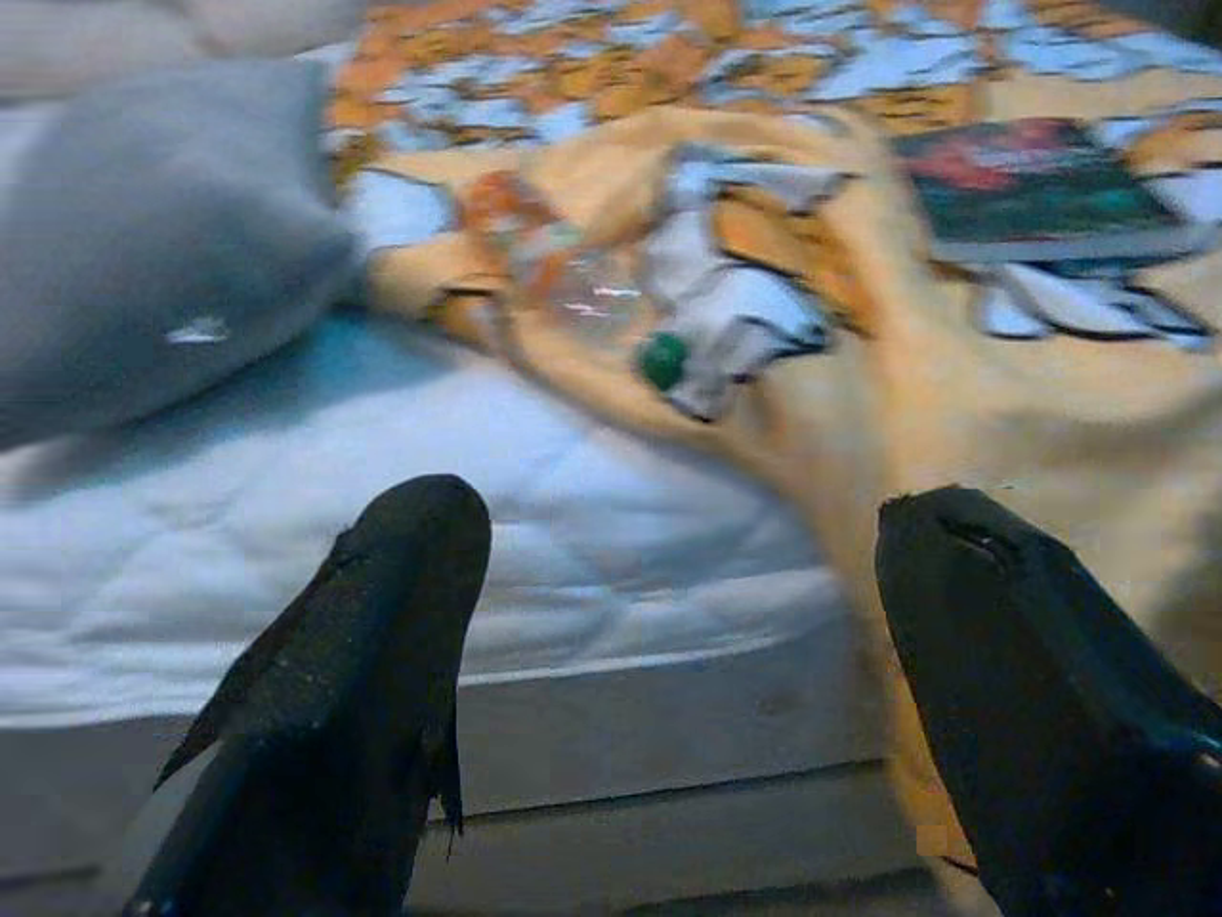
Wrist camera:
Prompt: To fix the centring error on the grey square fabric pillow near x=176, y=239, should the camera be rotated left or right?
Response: left

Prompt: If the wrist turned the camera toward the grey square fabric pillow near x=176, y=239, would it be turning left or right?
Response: left

